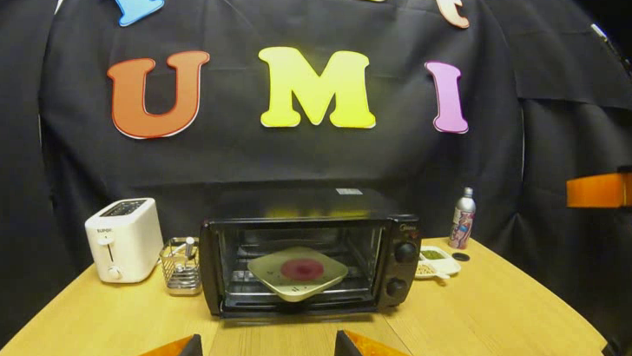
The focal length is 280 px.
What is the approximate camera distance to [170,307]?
36.9cm

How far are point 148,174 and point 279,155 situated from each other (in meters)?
0.356

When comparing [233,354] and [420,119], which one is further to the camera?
[420,119]

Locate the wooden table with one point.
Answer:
[499,320]

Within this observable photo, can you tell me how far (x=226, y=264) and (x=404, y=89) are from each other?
72.8 cm

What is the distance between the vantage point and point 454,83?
80.0 centimetres

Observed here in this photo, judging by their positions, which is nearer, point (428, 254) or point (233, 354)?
point (233, 354)

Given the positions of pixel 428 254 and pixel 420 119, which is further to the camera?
pixel 420 119

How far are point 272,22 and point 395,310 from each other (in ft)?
2.778

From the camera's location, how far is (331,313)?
0.376 meters

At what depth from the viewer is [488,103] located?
32.93 inches

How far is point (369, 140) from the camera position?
76.2 cm

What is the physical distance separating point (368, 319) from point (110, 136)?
781 millimetres

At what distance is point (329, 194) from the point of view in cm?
49.8

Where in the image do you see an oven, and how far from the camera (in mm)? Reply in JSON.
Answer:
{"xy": [308, 264], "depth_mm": 437}

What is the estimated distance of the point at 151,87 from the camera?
61.9 centimetres

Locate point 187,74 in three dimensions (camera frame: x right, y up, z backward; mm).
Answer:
(-321, 330, -639)

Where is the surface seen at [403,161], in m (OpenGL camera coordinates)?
(0.257, 0.060, -0.789)

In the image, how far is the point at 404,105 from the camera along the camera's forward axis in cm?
77.6
